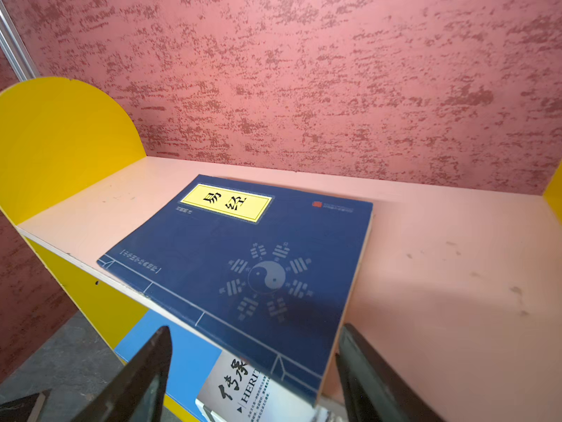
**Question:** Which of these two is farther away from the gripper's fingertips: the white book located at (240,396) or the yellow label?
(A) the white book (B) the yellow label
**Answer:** A

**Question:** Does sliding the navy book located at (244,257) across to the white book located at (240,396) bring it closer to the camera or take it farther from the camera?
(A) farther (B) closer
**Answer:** A

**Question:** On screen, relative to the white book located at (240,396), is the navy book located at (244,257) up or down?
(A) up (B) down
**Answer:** A

